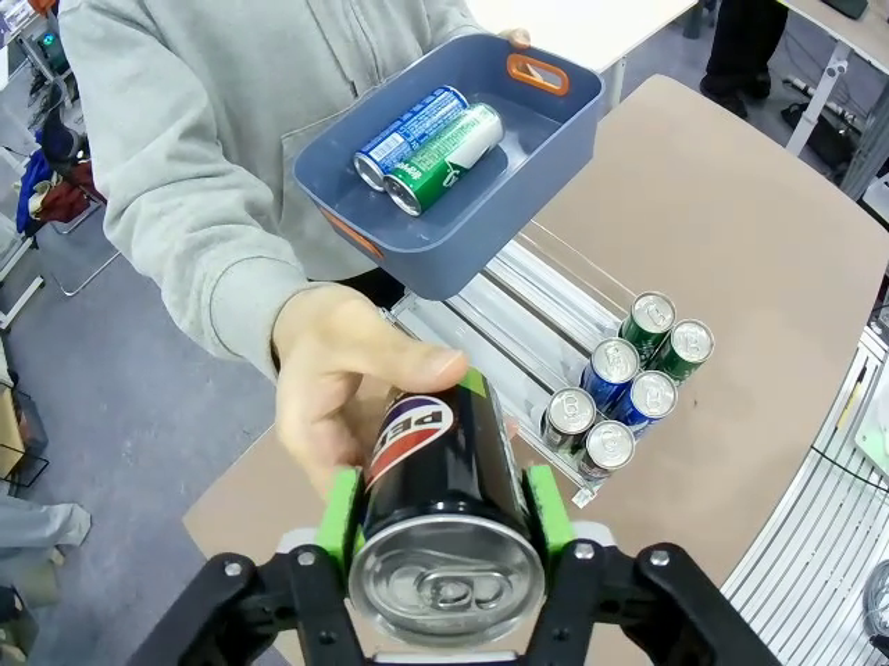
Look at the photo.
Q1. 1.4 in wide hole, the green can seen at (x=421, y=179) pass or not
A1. No.

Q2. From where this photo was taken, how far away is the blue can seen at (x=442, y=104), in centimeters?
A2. 48.9 cm, roughly.

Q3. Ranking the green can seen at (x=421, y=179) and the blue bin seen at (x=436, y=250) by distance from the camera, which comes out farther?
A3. I'd go with the green can.

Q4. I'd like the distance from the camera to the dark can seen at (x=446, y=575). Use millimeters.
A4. About 114 mm from the camera.

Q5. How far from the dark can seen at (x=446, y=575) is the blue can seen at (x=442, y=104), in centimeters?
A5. 48.2 cm or so.

